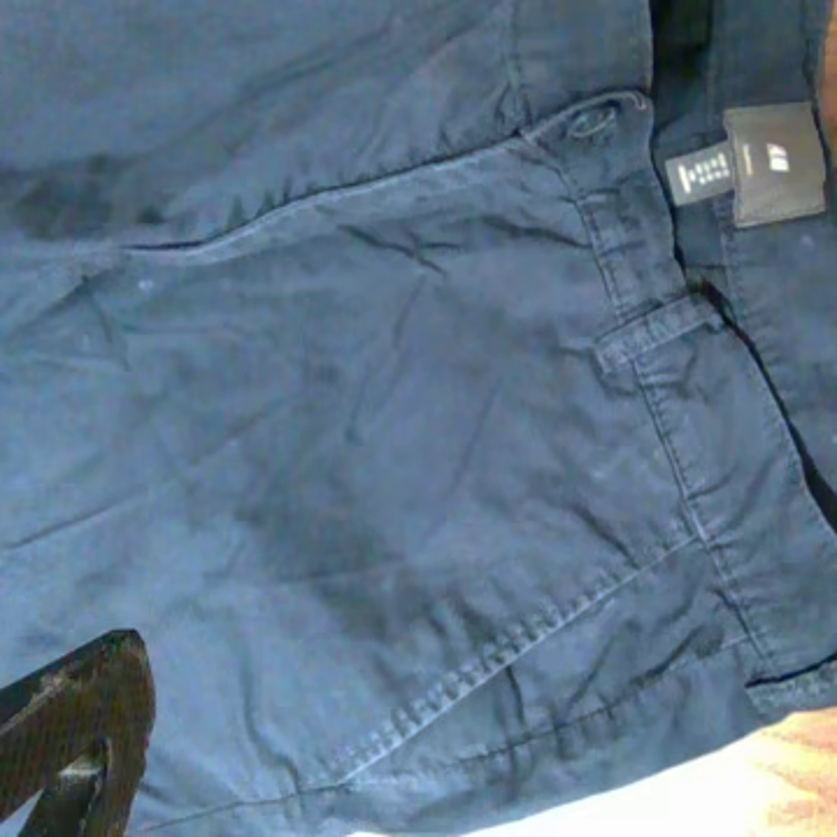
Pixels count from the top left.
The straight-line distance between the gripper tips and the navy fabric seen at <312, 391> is 8.6 inches.
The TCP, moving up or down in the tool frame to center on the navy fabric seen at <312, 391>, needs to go 1.7 inches down.
